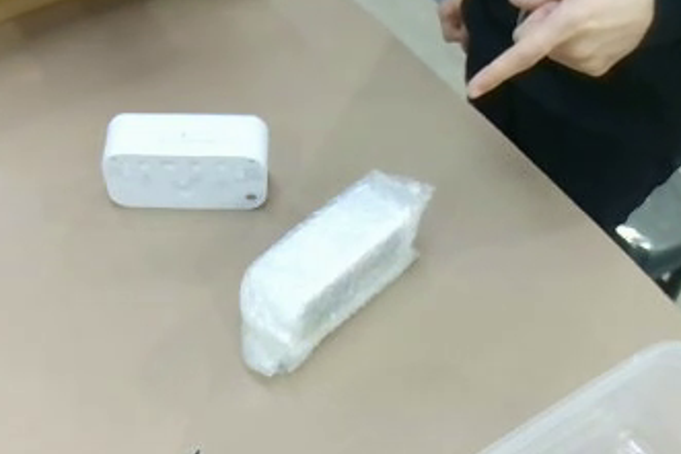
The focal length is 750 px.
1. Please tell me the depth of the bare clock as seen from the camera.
around 58.1 centimetres
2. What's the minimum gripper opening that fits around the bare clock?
around 8.0 centimetres
